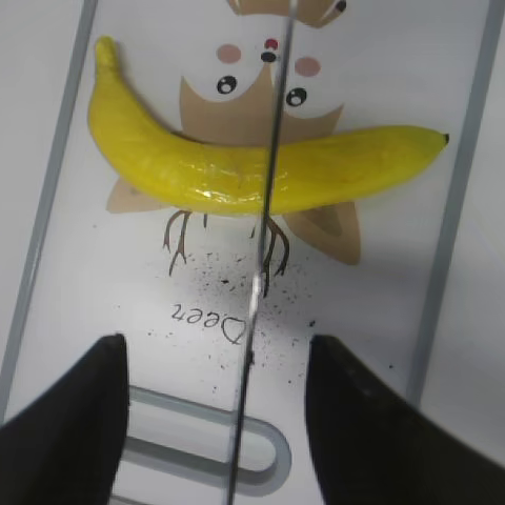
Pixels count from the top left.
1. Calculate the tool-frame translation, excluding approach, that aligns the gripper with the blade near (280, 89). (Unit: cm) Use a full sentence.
The sideways and vertical offset from the gripper's axis to the blade near (280, 89) is 3.6 cm right and 4.9 cm up.
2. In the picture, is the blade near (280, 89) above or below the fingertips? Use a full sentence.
The blade near (280, 89) appears above the fingertips in the picture.
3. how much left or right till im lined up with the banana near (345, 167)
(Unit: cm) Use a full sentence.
The horizontal offset in the image from the tool tip to the banana near (345, 167) is 6.2 cm right.
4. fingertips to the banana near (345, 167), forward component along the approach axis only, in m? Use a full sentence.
Ignoring sideways offset, the banana near (345, 167) is ahead of the fingertips along the gripper's pointing direction by 0.137 m.
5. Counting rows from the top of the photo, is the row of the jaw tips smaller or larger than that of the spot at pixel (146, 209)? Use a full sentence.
The row number is larger for the jaw tips.
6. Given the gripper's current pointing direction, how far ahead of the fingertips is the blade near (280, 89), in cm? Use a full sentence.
The approach-axis offset between the TCP and the blade near (280, 89) is 18.6 cm.
